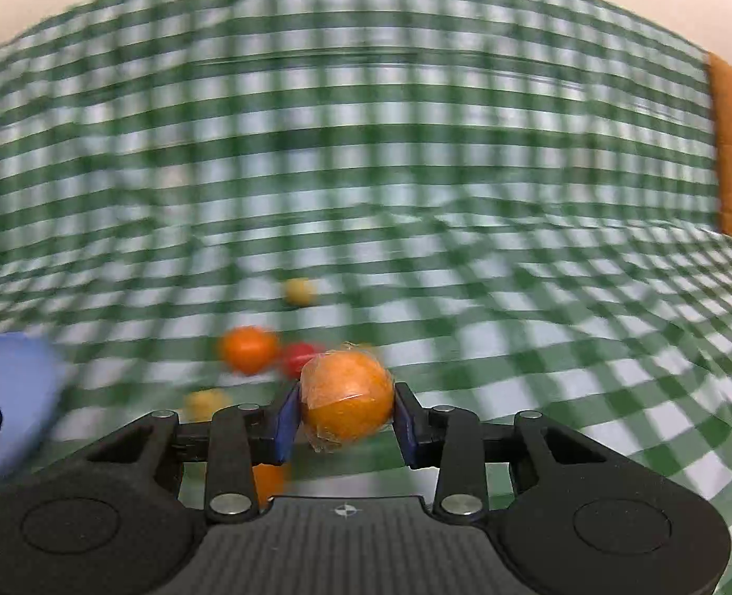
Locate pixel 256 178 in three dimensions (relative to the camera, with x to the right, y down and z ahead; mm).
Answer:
(-145, -158, 491)

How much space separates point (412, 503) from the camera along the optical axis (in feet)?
0.19

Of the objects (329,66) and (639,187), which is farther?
(639,187)

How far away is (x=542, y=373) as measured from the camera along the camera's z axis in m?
0.27

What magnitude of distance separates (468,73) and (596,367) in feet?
1.40

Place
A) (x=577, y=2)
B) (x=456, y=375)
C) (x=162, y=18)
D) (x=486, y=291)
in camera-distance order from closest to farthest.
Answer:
(x=456, y=375), (x=486, y=291), (x=162, y=18), (x=577, y=2)

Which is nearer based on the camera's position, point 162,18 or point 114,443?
point 114,443

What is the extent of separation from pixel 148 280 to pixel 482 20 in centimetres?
57.4

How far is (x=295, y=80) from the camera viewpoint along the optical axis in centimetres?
45.9

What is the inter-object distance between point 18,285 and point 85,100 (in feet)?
0.94

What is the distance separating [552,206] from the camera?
526mm

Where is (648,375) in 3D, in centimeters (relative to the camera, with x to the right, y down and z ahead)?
(23.1, 6.3, 25.5)

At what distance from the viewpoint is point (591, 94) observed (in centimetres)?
49.7

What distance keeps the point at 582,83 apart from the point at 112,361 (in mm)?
720

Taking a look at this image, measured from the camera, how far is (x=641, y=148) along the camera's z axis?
52.7 cm

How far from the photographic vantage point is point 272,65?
44.8 cm

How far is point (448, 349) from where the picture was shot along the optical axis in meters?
0.29

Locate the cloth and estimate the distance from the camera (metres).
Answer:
(455, 183), 0.518 metres
